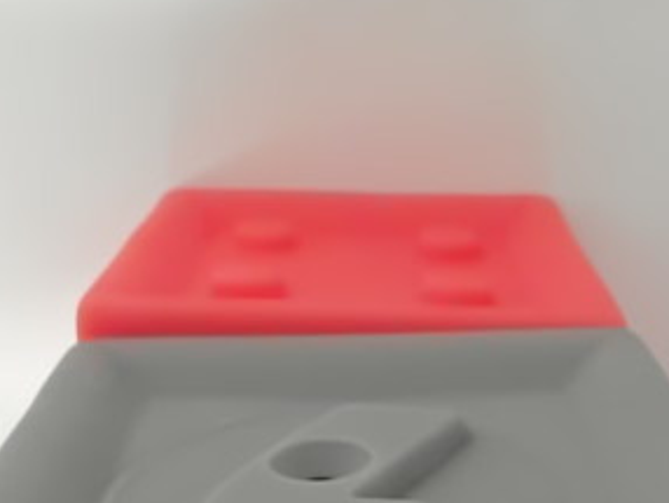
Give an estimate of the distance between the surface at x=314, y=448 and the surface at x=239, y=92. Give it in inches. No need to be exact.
3 in
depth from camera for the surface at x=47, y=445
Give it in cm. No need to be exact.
9 cm
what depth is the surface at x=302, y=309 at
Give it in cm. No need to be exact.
12 cm
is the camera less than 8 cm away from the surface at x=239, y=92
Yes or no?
No
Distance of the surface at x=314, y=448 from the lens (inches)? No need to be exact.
4 in
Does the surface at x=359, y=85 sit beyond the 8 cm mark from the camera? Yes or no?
Yes
